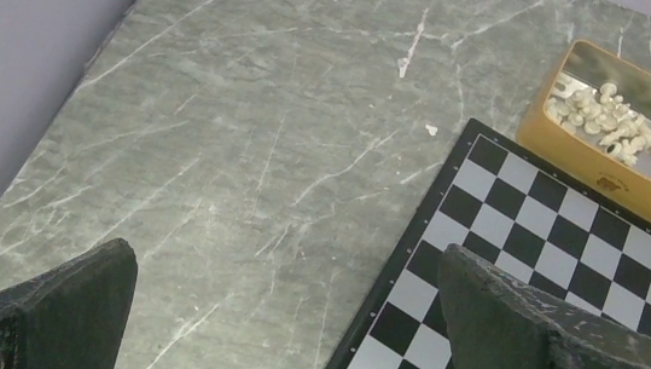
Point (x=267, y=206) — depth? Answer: About 45.2 centimetres from the camera.
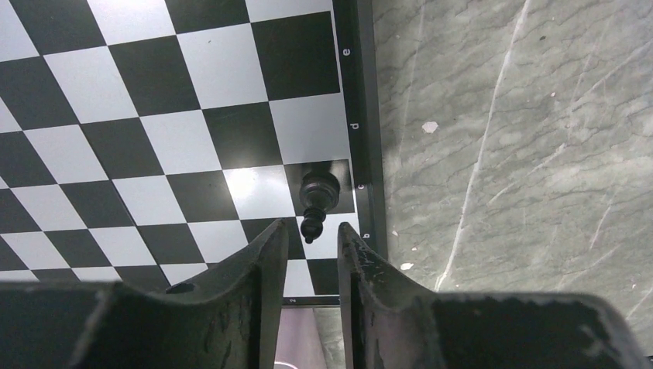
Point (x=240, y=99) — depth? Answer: About 14.7 centimetres from the camera.
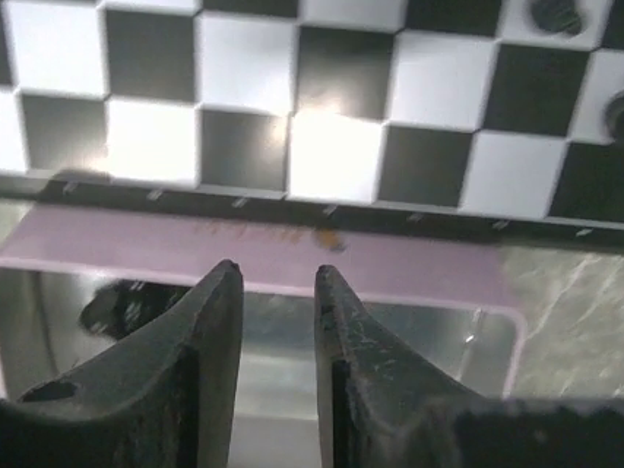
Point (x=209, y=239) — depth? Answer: About 23.3 centimetres from the camera.
